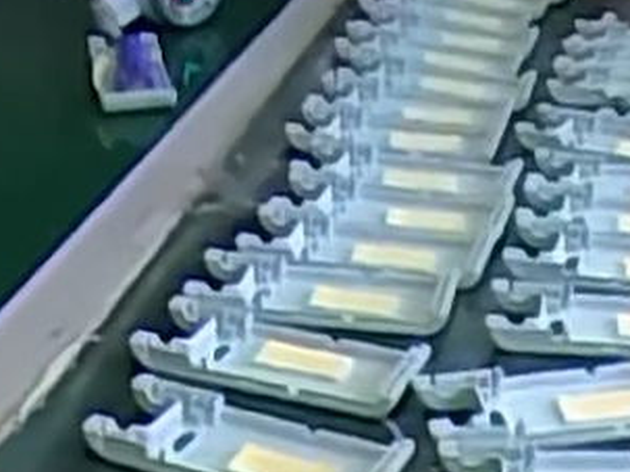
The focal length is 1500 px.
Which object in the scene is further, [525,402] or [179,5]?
[179,5]

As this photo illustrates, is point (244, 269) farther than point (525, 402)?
Yes

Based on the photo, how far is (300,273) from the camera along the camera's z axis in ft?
2.05

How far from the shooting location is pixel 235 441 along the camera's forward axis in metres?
0.52

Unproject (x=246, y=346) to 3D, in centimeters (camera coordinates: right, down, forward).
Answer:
(-2.5, 4.1, 57.2)

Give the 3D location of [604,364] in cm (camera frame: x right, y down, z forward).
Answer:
(10.7, 4.8, 55.5)

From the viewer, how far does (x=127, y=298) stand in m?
0.61

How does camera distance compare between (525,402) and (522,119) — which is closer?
(525,402)

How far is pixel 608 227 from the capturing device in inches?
25.74

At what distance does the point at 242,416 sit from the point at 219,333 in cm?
5.5

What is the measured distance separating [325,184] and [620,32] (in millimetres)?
272

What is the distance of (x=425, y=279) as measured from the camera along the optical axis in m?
0.62

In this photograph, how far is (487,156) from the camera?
73.0 cm

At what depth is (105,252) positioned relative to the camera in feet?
2.06

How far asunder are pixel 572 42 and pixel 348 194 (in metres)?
0.23

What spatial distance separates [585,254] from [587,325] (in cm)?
5.8

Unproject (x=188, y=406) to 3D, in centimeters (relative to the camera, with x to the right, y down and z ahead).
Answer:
(-4.4, 5.9, 53.2)

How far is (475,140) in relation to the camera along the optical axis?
2.455 ft

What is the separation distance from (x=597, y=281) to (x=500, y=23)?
0.33m

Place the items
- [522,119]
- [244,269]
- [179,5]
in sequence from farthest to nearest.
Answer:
[179,5] → [522,119] → [244,269]

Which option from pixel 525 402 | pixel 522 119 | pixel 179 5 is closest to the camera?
pixel 525 402

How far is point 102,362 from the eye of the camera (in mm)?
561

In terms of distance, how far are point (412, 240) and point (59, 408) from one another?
19.0 cm
